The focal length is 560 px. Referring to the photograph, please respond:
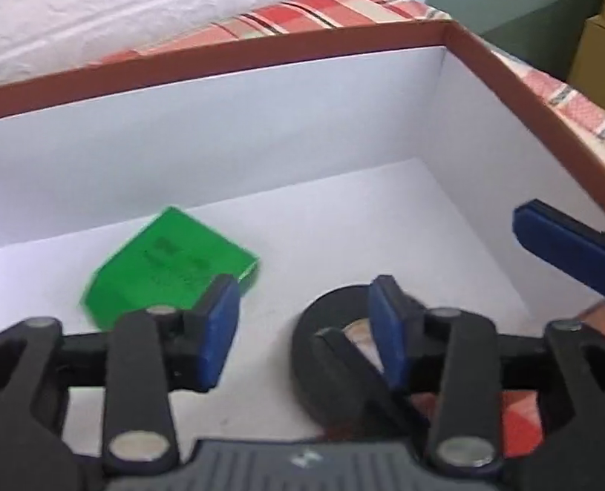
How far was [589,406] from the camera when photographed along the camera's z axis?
0.069 meters

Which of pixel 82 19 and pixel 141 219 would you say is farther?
pixel 82 19

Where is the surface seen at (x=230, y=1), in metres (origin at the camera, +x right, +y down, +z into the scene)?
(-0.073, -0.241, 0.512)

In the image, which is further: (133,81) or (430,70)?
(430,70)

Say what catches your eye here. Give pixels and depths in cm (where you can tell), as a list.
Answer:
- brown box (183, 64): 24.4 cm
- flat green packet (168, 266): 26.7 cm
- black tape roll (318, 369)

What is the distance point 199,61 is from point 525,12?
2.880ft

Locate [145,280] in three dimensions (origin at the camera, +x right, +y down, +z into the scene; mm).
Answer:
(-75, 18, 262)

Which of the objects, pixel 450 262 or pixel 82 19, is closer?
pixel 450 262

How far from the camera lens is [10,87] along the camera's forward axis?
0.702ft

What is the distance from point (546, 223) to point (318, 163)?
0.603ft

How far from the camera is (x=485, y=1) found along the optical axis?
796 mm

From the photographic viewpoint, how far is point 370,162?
34.3 centimetres

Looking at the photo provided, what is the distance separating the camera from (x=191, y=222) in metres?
0.285

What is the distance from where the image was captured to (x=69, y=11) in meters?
0.404

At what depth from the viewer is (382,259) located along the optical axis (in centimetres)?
30.5

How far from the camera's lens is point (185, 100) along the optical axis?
10.11 inches

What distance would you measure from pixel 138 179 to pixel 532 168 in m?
0.202
